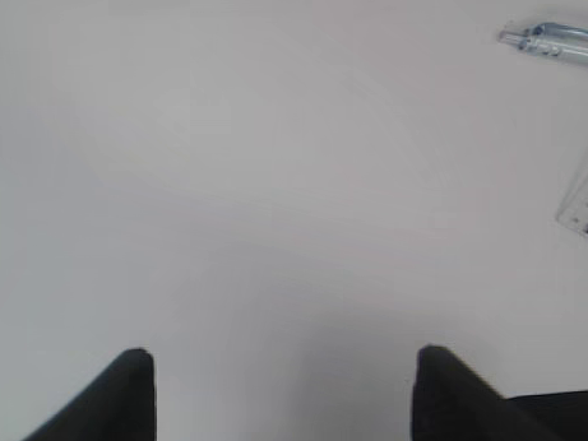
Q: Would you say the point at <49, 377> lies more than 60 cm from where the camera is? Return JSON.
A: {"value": false}
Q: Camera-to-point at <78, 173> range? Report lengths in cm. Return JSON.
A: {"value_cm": 33.9}
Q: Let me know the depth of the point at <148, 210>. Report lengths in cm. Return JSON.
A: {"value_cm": 34.1}
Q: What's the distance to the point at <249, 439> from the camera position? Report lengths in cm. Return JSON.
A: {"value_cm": 35.3}
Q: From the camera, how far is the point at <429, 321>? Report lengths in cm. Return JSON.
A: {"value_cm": 35.0}
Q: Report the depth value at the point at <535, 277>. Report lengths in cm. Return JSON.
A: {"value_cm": 35.0}
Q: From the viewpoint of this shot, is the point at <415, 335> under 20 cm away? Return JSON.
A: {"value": false}
